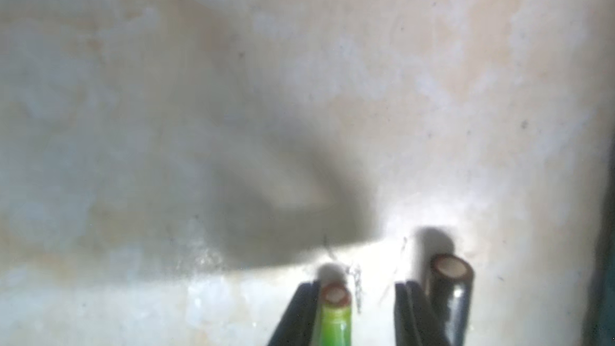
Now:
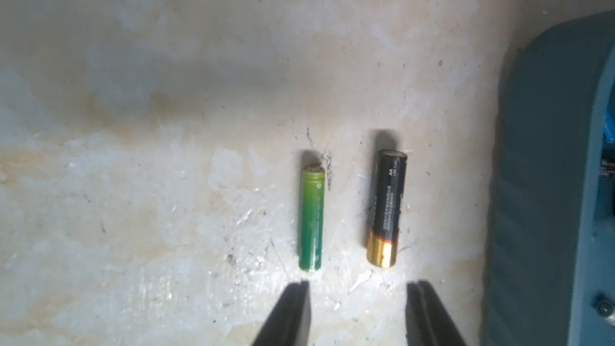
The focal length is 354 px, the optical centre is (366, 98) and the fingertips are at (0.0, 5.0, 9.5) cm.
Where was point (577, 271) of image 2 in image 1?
out of view
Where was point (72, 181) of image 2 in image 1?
out of view
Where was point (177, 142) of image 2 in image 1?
[135, 271]
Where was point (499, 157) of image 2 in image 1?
[607, 252]
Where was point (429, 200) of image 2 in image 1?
[501, 313]
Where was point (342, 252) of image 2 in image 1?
out of view
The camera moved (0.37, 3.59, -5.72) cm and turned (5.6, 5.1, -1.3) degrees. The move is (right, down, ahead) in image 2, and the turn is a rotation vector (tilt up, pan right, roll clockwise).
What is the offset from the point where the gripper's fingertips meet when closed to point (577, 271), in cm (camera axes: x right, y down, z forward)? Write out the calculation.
In image 1: out of view, so can't triangulate
Depth: about 12.3 cm
Right of the camera: about 7.4 cm
Down from the camera: about 5.6 cm
Offset = (right, down, depth) - fingertips = (7.4, 5.6, 12.3) - (0.0, 5.0, 9.5) = (7.4, 0.6, 2.8) cm
If I closed now, would that point be between the fingertips? no
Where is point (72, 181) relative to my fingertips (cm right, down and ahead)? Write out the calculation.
In image 1: out of view, so can't triangulate
Depth: about 13.7 cm
Right of the camera: about -11.4 cm
Down from the camera: about 3.0 cm
Offset = (right, down, depth) - fingertips = (-11.4, 3.0, 13.7) - (0.0, 5.0, 9.5) = (-11.4, -2.0, 4.2) cm
If I closed now, would that point be between the fingertips? no
